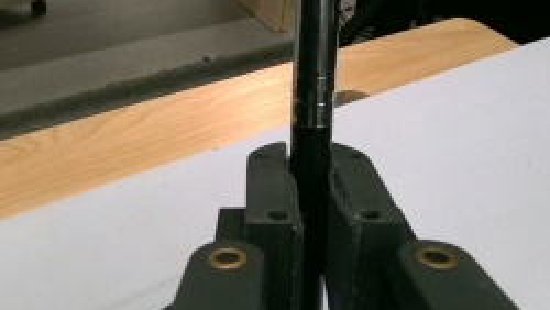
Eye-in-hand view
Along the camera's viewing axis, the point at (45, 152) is 34.1 cm out.
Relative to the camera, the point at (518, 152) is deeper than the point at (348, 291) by 28.6 cm.
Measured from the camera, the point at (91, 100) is 132.7 cm away.
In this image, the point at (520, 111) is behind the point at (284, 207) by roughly 32.7 cm.
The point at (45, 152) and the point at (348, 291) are 31.7 cm apart.
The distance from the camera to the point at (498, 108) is 40.7 cm.
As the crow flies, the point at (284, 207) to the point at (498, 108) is 37.7 cm.
